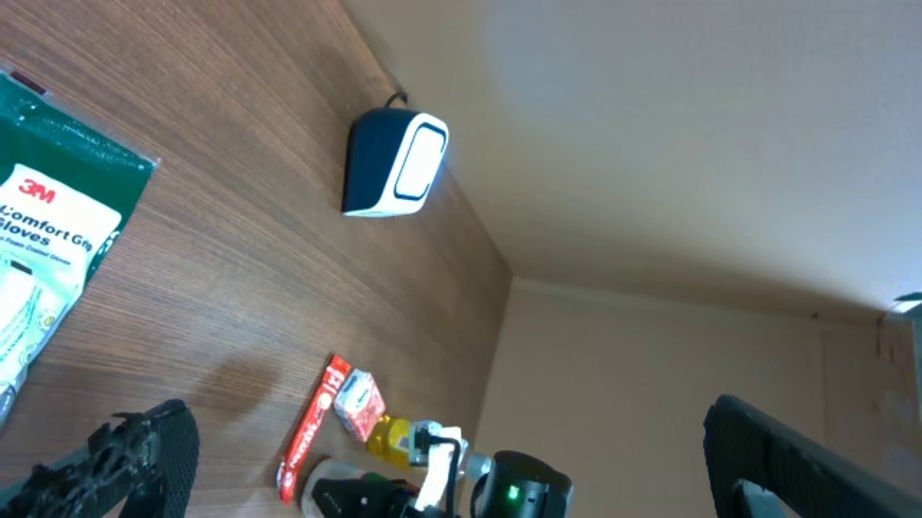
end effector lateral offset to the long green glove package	Left by 0.220 meters
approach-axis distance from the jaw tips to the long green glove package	0.186 meters
